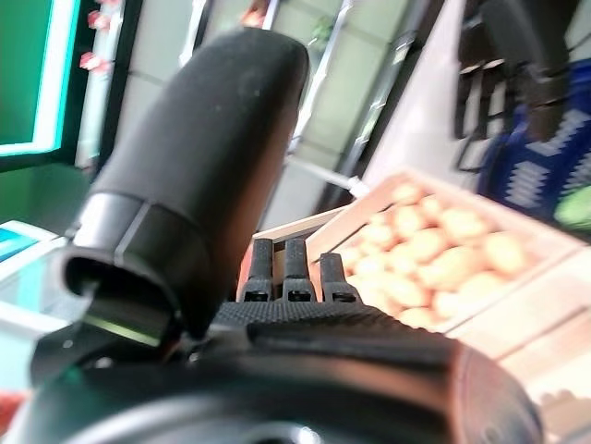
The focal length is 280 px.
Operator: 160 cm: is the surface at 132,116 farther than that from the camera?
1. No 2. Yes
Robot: 2
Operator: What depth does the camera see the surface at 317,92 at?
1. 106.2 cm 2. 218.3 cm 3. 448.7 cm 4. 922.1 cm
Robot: 2
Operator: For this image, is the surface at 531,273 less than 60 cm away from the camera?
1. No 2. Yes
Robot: 2
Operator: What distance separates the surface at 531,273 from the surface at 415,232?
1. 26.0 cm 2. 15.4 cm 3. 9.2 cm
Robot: 1
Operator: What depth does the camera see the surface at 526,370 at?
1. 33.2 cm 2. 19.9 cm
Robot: 1
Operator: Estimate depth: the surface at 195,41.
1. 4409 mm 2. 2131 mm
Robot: 2
